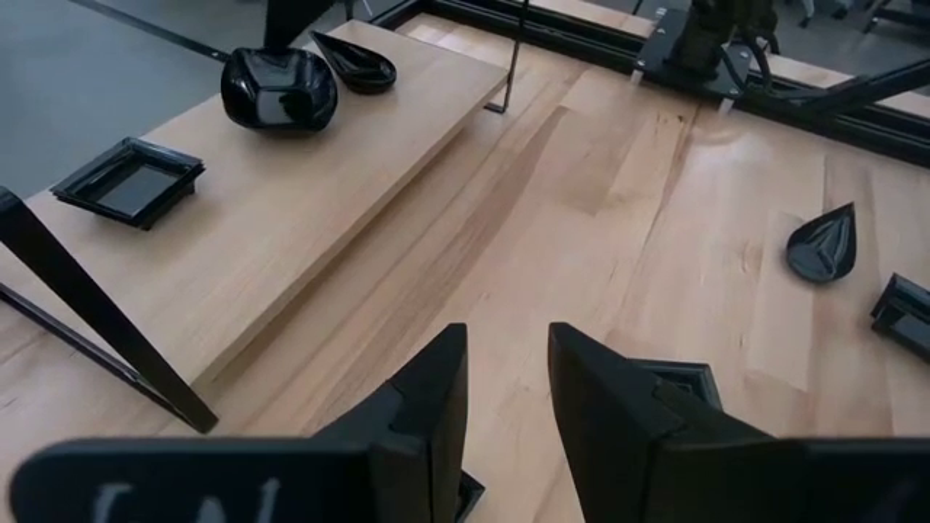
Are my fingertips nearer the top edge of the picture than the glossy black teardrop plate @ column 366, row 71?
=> No.
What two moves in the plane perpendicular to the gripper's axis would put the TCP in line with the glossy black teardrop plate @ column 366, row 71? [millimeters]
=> Shift 102 mm left and 75 mm up.
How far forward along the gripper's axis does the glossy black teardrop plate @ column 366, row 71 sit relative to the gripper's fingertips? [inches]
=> That'd be 14.0 in.
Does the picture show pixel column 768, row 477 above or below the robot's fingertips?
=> In the picture, pixel column 768, row 477 is below the robot's fingertips.
